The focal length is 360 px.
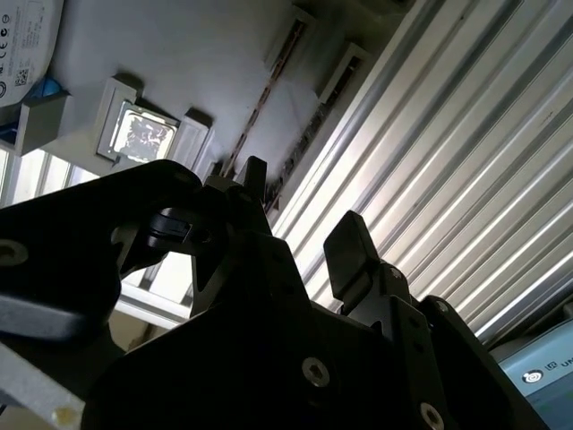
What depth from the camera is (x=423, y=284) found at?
0.306m

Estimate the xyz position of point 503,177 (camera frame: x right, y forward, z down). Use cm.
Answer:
(16.0, 25.7, -2.7)

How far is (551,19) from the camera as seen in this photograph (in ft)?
0.683

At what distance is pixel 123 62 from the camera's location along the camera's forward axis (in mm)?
211

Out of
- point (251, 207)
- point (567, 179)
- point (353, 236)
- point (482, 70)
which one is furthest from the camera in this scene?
point (567, 179)

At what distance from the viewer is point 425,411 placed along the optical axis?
0.211 ft

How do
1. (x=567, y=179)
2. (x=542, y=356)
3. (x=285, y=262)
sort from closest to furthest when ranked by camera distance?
(x=285, y=262)
(x=567, y=179)
(x=542, y=356)

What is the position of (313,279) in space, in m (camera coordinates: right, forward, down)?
(0.024, 0.303, 0.056)

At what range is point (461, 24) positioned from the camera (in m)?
0.209

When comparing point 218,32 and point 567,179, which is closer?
point 218,32

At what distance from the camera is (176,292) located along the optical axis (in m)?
0.310

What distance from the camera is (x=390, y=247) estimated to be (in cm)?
28.7

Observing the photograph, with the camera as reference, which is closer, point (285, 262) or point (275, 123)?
point (285, 262)

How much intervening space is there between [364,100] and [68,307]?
0.694 feet

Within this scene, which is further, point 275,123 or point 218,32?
point 275,123

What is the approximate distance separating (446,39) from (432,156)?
7.4cm

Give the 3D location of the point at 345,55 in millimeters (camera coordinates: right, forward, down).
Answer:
(33, 194, -88)

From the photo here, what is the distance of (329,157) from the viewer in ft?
0.815

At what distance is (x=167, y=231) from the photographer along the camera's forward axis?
106 millimetres

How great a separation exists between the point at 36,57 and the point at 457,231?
303 millimetres

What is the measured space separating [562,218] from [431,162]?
0.398 ft

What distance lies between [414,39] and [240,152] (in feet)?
0.423
